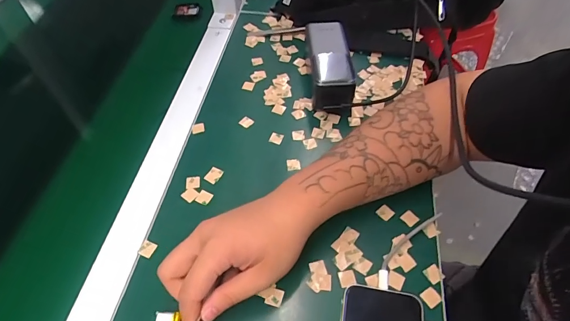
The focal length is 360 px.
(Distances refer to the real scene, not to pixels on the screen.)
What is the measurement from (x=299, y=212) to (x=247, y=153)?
0.507 feet

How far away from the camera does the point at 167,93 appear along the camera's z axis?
2.511 feet

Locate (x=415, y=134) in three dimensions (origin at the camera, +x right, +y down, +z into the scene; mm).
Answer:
(131, -27, 366)

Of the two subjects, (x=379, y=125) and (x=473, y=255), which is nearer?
(x=379, y=125)

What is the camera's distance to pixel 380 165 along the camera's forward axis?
0.357 meters

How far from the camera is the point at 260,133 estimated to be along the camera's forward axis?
46.9cm

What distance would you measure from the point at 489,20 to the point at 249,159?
1.096 meters

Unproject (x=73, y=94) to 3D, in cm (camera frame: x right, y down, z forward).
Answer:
(-53.2, -16.5, 91.9)

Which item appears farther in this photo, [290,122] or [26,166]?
[26,166]

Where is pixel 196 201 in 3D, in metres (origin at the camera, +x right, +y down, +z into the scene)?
(-0.099, 0.046, 0.404)

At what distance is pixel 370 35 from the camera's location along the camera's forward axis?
0.601 m

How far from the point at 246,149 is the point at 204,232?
0.174m

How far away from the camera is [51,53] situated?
0.877m

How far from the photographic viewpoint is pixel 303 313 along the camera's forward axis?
0.333 meters

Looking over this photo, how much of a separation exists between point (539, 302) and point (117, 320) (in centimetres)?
35.0

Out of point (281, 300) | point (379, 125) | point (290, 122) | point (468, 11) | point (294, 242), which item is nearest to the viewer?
point (294, 242)

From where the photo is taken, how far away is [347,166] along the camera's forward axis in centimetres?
34.9

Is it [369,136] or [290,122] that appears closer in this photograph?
[369,136]

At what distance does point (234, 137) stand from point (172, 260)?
0.204 meters

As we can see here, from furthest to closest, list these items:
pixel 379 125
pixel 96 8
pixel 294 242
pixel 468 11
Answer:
pixel 96 8 → pixel 468 11 → pixel 379 125 → pixel 294 242

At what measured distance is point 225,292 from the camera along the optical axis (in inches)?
11.45

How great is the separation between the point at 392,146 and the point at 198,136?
0.236 metres

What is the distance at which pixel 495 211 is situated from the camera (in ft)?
3.985
